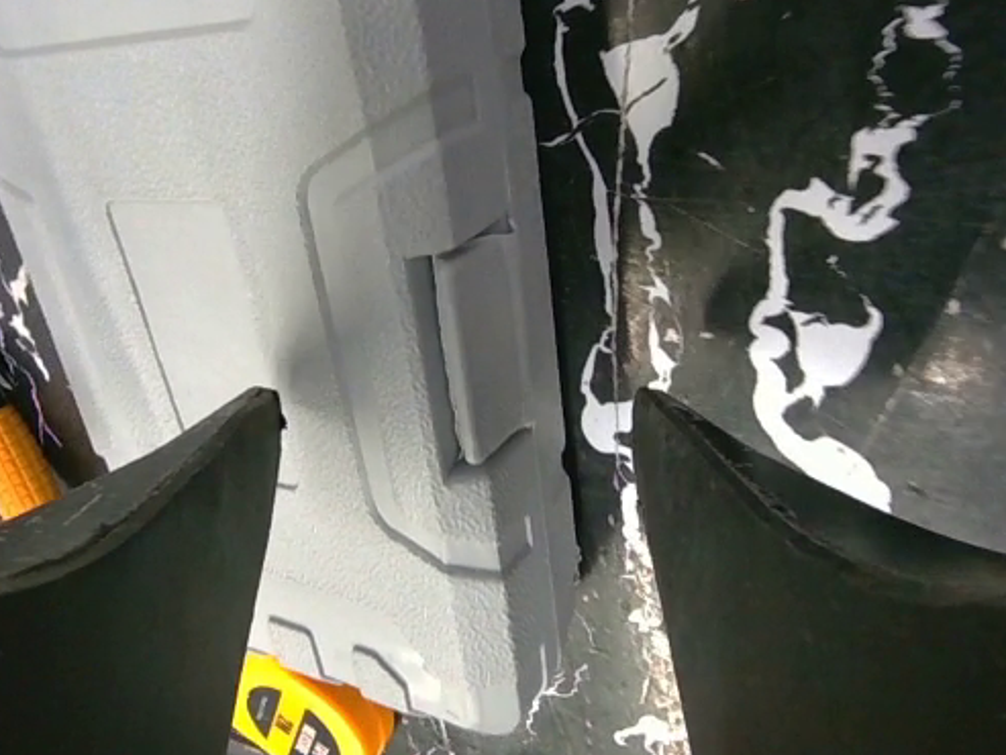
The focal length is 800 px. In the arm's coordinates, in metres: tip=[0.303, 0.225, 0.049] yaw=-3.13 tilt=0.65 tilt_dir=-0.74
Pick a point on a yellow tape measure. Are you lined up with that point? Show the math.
Yellow tape measure: pixel (317, 727)
Going straight down, the gripper lands at: (457, 416)
Error right in the picture ≈ -0.071 m
Error up in the picture ≈ -0.159 m
Picture right, in the arm's axes = (cos(yaw), sin(yaw)) = (cos(-3.13), sin(-3.13)) = (-1.000, -0.012)
Picture up, in the arm's axes = (-sin(yaw), cos(yaw)) = (0.012, -1.000)
Move = error right * picture right + error up * picture up = -0.071 * (-1.000, -0.012) + (-0.159) * (0.012, -1.000) = (0.069, 0.160) m
Target = tip + move = (0.303, 0.225) + (0.069, 0.160) = (0.372, 0.385) m
Length of the move = sqrt(0.069^2 + 0.160^2) = 0.174 m
Lined up (within 0.02 m)? 0.174 >= 0.02, so no
